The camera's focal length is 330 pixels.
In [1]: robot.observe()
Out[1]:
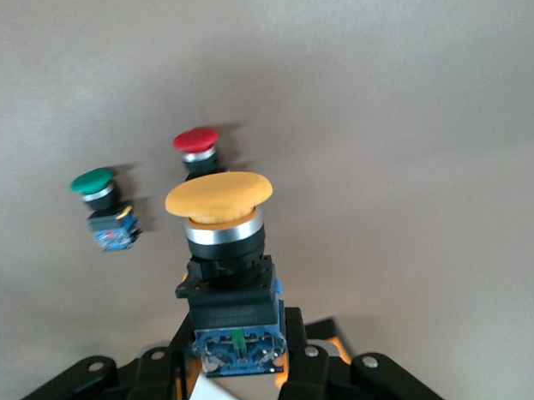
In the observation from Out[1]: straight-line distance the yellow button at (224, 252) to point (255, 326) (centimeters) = 3.2
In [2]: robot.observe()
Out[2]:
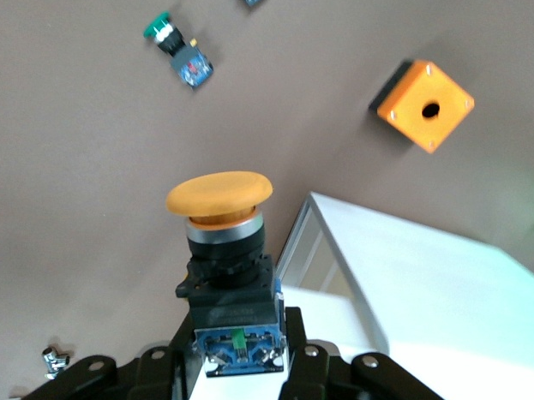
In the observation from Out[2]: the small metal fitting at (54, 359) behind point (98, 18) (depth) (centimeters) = 22.2
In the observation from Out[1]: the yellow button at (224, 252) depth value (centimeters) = 11.8
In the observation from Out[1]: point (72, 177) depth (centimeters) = 33.1
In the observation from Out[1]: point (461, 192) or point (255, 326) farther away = point (461, 192)
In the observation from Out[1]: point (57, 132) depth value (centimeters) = 31.0
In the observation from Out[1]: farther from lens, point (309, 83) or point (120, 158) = point (120, 158)
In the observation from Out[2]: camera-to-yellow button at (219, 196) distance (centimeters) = 11.8
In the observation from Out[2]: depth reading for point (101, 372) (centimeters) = 10.3
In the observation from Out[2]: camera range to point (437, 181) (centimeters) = 49.6
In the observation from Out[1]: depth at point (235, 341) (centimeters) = 12.9
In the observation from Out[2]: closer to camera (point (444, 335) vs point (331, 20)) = point (444, 335)
